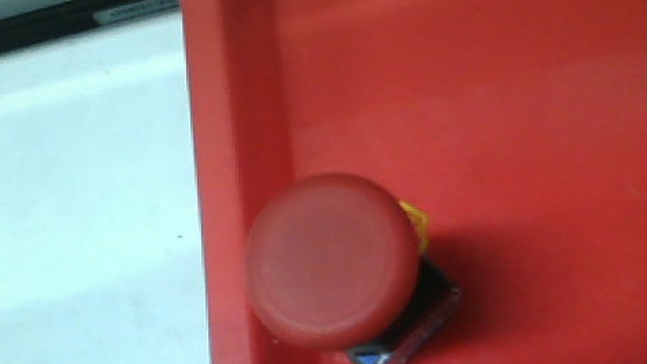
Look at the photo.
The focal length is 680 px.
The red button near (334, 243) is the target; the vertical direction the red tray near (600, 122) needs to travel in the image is down.
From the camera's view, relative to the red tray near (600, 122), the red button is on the left.
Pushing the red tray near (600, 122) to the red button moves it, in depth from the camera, closer
